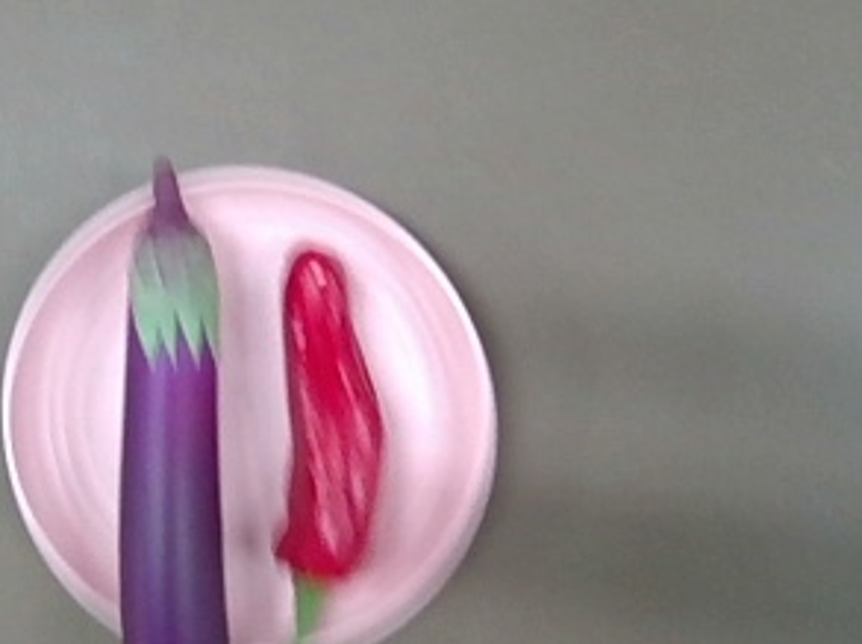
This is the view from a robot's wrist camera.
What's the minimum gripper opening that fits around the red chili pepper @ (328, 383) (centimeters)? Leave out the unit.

3

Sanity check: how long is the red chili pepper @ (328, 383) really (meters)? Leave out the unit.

0.13

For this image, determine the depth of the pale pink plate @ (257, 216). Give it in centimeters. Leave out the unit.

47

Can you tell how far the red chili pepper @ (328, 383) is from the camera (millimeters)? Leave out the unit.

449

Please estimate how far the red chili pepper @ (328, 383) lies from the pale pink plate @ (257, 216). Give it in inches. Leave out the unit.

3

